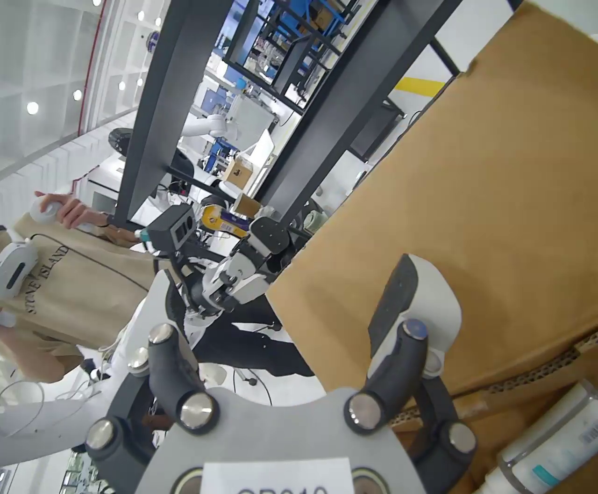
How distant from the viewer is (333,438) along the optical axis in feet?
0.173

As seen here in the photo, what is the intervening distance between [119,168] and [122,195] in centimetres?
486.4

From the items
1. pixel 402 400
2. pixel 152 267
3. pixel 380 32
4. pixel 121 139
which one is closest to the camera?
pixel 402 400

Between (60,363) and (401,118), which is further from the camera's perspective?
(401,118)

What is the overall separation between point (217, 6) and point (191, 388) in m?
0.605

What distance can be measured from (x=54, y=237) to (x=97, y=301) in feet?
0.676

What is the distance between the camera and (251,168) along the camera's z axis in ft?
4.840

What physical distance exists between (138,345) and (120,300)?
68.8 centimetres

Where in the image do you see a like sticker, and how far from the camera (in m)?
(278, 477), 0.046 m

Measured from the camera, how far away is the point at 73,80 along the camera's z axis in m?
3.537

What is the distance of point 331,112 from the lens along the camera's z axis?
0.545 m

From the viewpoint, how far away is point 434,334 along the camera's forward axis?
76 millimetres

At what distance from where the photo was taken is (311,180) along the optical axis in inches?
19.38

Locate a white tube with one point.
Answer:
[546, 444]

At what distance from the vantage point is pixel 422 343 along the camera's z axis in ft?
0.228

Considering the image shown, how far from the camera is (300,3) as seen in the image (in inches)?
73.72

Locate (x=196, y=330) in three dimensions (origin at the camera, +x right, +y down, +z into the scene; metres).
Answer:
(-0.148, 0.128, 0.351)

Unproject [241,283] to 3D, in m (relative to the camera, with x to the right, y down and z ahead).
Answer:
(-0.054, 0.039, 0.241)

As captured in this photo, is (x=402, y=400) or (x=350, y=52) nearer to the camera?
(x=402, y=400)
